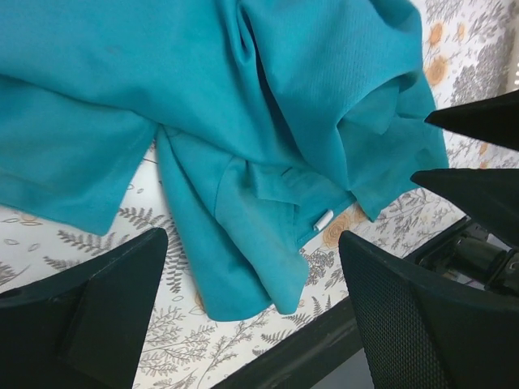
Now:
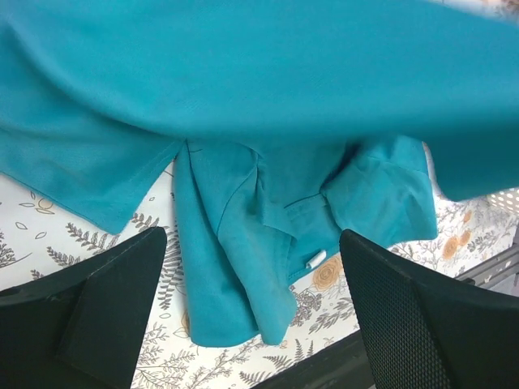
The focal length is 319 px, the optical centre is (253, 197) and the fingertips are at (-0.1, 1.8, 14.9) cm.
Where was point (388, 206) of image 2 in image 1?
[394, 156]
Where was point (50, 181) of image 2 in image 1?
[22, 195]
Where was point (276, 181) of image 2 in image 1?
[268, 150]
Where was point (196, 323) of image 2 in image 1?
[209, 304]
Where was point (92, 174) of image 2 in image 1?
[63, 180]
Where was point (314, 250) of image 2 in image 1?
[320, 211]
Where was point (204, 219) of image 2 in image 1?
[198, 202]
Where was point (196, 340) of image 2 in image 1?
[212, 317]
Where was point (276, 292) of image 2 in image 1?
[285, 262]
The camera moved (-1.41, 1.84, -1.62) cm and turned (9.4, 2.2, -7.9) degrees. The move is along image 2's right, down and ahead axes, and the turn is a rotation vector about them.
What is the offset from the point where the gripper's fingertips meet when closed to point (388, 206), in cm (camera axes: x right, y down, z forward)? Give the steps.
In image 1: (394, 156)
Lens distortion: small
Without the rotation = (394, 156) rotated by (-9.4, -2.2, 7.9) degrees = (380, 227)
Shift in y = 227 − 206 = 21 px
Pixels from centre = 227 − 197 = 30 px
Depth = (focal length × move down − pixels from centre × move ahead) ÷ shift = (319 × 1.84 − 30 × (-1.62)) ÷ 21 = (586.96 − (-48.6)) ÷ 21 = 635.56 ÷ 21 = 30.3 cm
Right of the camera = (x − centre x) × depth ÷ focal length = (388 − 253) × 30.3 ÷ 319 = 12.8 cm
Down from the camera = (y − centre y) × depth ÷ focal length = (206 − 197) × 30.3 ÷ 319 = 0.9 cm
From the fingertips = (right, down, depth) − fingertips = (12.8, 0.9, 30.3) − (-0.1, 1.8, 14.9) = (12.9, -0.9, 15.4) cm
Between the fingers? no
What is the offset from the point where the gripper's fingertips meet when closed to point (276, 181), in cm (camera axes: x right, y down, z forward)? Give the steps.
In image 1: (268, 150)
Lens distortion: small
Without the rotation = (268, 150) rotated by (-9.4, -2.2, 7.9) degrees = (258, 204)
Shift in y = 204 − 181 = 23 px
Pixels from centre = 204 − 197 = 7 px
Depth = (focal length × move down − pixels from centre × move ahead) ÷ shift = (319 × 1.84 − 7 × (-1.62)) ÷ 23 = (586.96 − (-11.34)) ÷ 23 = 598.3 ÷ 23 = 26.0 cm
Right of the camera = (x − centre x) × depth ÷ focal length = (276 − 253) × 26.0 ÷ 319 = 1.9 cm
Down from the camera = (y − centre y) × depth ÷ focal length = (181 − 197) × 26.0 ÷ 319 = -1.3 cm
From the fingertips = (right, down, depth) − fingertips = (1.9, -1.3, 26.0) − (-0.1, 1.8, 14.9) = (2.0, -3.1, 11.1) cm
Between the fingers? no
